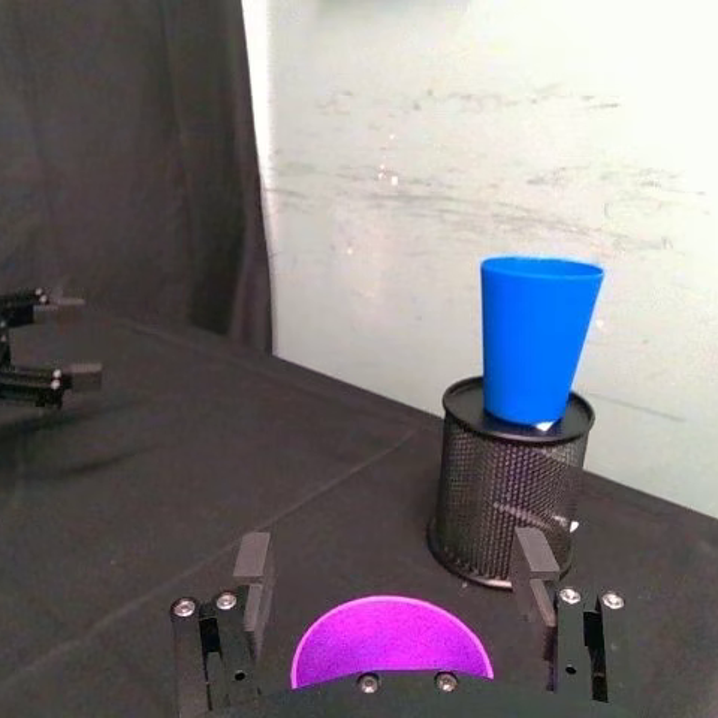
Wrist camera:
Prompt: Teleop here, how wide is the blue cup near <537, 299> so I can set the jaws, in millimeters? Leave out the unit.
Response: 50

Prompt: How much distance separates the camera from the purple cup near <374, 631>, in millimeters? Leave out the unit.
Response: 217

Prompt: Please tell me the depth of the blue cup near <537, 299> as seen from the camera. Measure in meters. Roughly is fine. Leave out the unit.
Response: 0.29

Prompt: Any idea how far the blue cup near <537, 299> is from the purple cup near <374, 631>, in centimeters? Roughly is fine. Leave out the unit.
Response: 17

